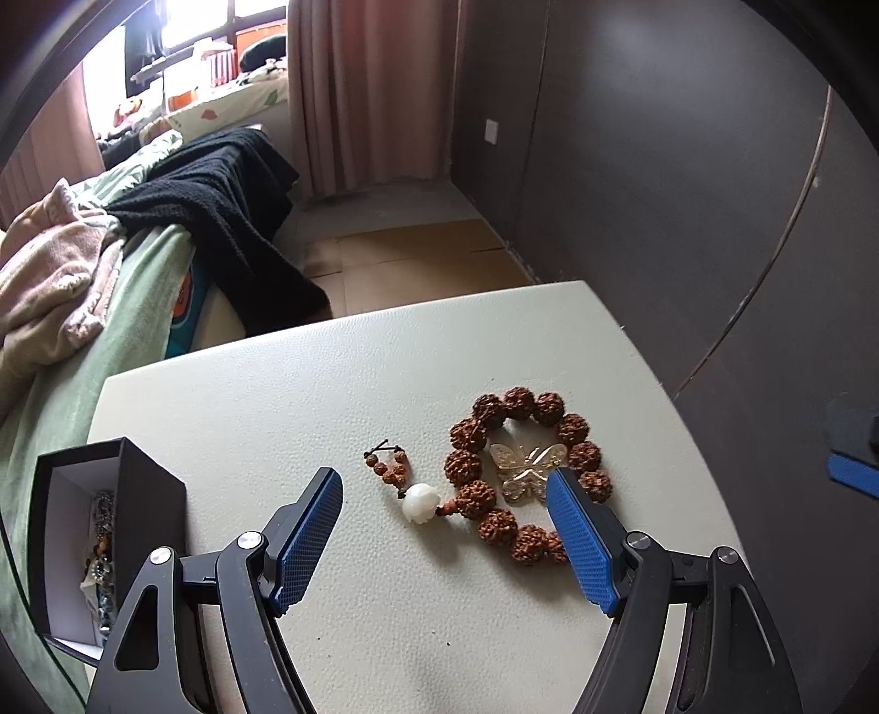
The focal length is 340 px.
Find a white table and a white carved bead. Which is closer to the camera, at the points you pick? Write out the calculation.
White table: at (330, 385), depth ~ 19.7 cm
White carved bead: at (421, 503), depth ~ 14.5 cm
Compare the depths: 14.5 < 19.7
Closer: white carved bead
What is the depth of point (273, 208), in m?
0.83
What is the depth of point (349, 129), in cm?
104.9
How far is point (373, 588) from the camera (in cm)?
13.2
